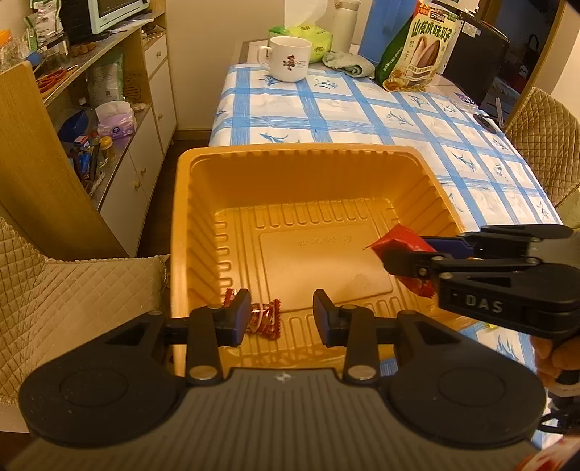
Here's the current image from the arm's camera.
Please tell me the depth of the surface at [169, 324] as seen from the camera. I need it in cm.
8.7
How far is the white mug at [288, 59] from me, looking through this camera? I need it in cm.
44.4
How far does the white mug at [288, 59] sit from the surface at [169, 324]? I need it in cm.
50.7
From this vantage point, how far off is the small red-and-white wrapped candy at [265, 319]? I need it in cm.
21.5
what depth is the orange plastic tray at [301, 152] at
I need it in cm.
26.8
The surface at [132, 41] or the surface at [468, 398], which one's closer?
surface at [468, 398]
Say how far the orange plastic tray at [301, 152] is from the surface at [132, 41]. I need it in cm.
93.7
